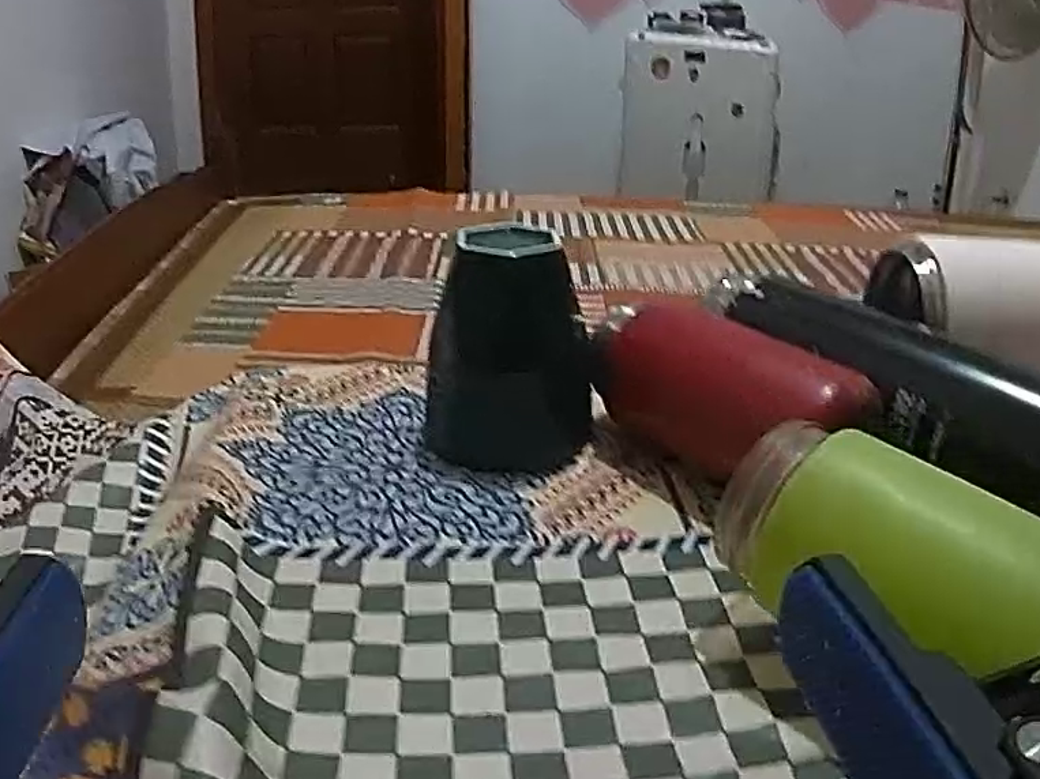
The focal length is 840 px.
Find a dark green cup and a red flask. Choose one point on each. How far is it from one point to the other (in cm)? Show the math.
Dark green cup: at (506, 353), depth: about 32.3 cm
Red flask: at (721, 380), depth: about 29.4 cm
Gap across the image: about 7.8 cm
Depth gap = 32.3 - 29.4 = 2.9 cm
Distance = sqrt(gap across the image^2 + depth gap^2) = sqrt(7.8^2 + 2.9^2) = 8.3 cm
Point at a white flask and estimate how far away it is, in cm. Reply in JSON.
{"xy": [1014, 292], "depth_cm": 31.7}
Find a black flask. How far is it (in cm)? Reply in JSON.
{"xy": [939, 394], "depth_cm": 27.1}
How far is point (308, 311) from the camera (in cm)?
97.2
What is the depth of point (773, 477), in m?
0.213
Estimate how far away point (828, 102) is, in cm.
208.2
